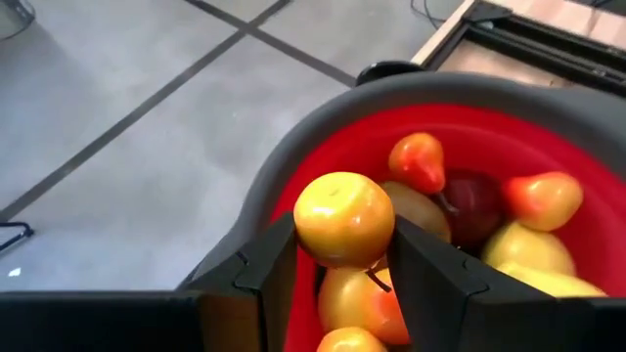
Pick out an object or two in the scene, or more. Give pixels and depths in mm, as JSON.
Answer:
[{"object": "round yellow-orange fruit", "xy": [343, 217], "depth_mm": 87}]

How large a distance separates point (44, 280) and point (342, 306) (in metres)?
1.55

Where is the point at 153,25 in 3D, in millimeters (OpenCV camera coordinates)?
(-1050, -988, 2032)

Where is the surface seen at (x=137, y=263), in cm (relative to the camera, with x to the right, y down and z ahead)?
(-69.5, 33.3, 123.0)

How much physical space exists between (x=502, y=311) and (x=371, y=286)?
0.286 feet

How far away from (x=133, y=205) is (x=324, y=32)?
1408 millimetres

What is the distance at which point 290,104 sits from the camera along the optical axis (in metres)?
1.61

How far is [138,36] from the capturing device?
6.512 feet

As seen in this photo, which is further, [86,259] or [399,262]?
[86,259]

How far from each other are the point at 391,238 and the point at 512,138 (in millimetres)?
122

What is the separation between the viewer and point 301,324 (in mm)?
137

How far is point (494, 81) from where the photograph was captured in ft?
0.55

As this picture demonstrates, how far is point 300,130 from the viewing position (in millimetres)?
160

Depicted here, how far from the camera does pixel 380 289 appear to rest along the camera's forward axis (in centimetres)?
12.9

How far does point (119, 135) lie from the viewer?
5.162ft

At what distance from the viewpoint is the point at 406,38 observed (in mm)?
1833

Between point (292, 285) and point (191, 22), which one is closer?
point (292, 285)

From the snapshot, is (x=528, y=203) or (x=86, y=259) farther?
(x=86, y=259)
